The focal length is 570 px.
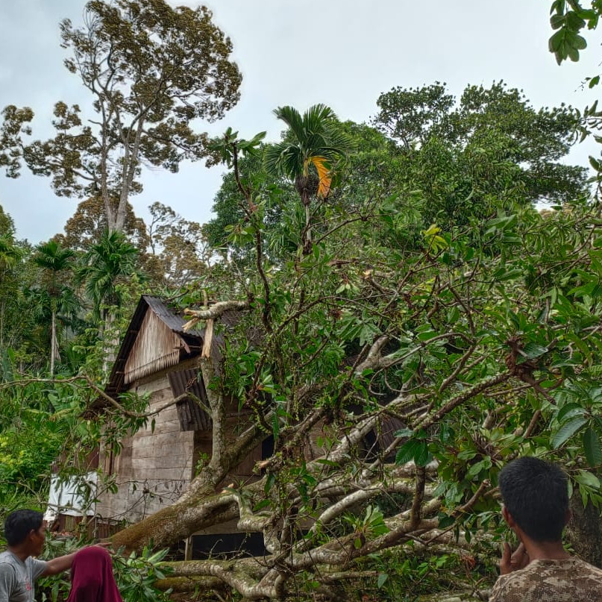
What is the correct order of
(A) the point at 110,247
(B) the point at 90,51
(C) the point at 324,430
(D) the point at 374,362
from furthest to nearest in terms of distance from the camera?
1. (B) the point at 90,51
2. (A) the point at 110,247
3. (D) the point at 374,362
4. (C) the point at 324,430

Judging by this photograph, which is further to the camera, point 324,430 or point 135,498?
point 135,498

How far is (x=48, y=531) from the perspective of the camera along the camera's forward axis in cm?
503

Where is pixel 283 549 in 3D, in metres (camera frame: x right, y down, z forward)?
(-0.15, 2.09, 4.83)

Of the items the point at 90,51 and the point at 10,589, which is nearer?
the point at 10,589

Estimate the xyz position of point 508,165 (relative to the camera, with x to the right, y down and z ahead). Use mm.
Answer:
(4912, -3201, 13793)

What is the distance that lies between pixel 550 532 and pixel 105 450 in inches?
223

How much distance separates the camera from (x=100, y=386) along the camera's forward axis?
773 cm

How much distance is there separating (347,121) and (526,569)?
23027 millimetres

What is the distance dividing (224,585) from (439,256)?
499 cm

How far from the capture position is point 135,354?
12.6m

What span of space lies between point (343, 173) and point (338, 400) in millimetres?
2105

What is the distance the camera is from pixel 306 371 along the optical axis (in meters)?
5.19

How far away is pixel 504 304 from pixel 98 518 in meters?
4.93

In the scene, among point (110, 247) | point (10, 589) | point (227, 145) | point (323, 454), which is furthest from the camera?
point (110, 247)

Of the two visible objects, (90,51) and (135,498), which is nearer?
(135,498)

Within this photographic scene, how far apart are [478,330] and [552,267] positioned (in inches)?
32.7

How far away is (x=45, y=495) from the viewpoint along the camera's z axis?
5.72 meters

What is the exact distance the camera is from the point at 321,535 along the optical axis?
16.6 feet

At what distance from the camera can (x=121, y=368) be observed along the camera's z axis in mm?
13350

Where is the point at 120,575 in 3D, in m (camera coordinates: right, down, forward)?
(-1.34, 2.04, 4.23)

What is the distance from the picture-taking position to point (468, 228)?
3.75m

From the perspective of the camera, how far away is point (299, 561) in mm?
4958
